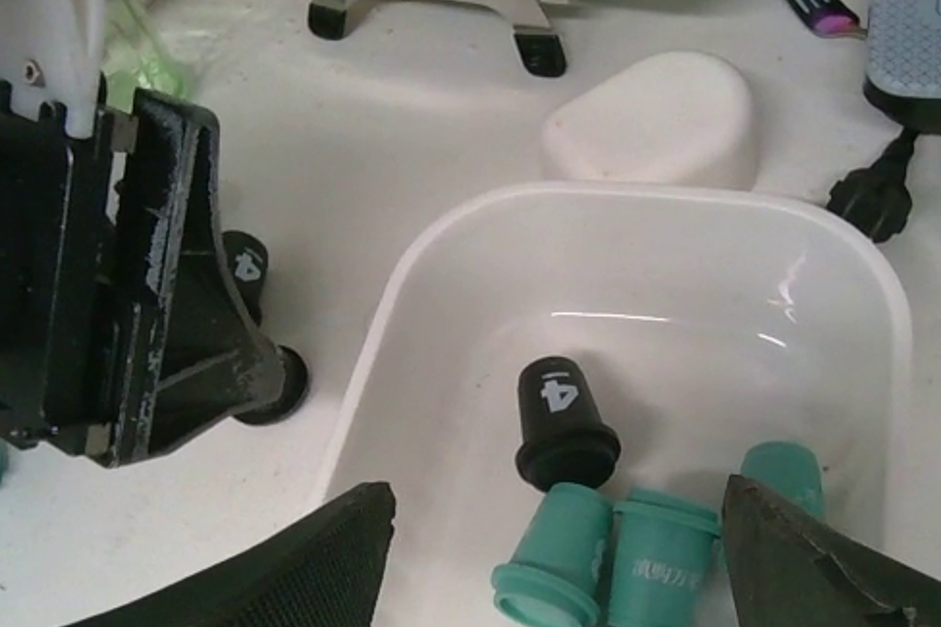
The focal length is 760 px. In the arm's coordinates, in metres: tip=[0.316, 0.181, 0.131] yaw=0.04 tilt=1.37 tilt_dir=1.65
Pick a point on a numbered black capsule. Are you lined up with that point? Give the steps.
Numbered black capsule: pixel (571, 446)
Spot straight below the gripper: (600, 618)
Offset right in the picture ≈ -0.007 m
Offset up in the picture ≈ 0.055 m
Picture right, in the arm's axes = (cos(yaw), sin(yaw)) = (cos(0.04), sin(0.04)) = (0.999, 0.040)
Picture up, in the arm's axes = (-sin(yaw), cos(yaw)) = (-0.040, 0.999)
Move = offset right · picture right + offset up · picture up = -0.007 · (0.999, 0.040) + 0.055 · (-0.040, 0.999) = (-0.009, 0.055) m
Goal = tip + move = (0.316, 0.181) + (-0.009, 0.055) = (0.307, 0.236) m
Distance to move = √((-0.009)² + 0.055²) = 0.056 m
Lined up (within 0.02 m)? 0.056 ≥ 0.02, so no
